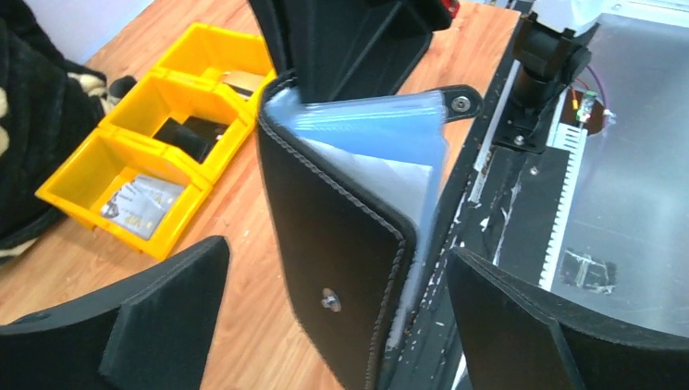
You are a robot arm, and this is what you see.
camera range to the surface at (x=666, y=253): 47.4 cm
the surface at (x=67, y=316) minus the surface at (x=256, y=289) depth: -41.1 cm
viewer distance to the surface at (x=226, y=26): 76.5 cm
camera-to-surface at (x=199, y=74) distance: 69.0 cm
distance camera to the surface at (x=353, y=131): 13.8 cm
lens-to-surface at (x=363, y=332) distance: 14.3 cm
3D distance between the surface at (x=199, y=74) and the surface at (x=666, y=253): 72.4 cm
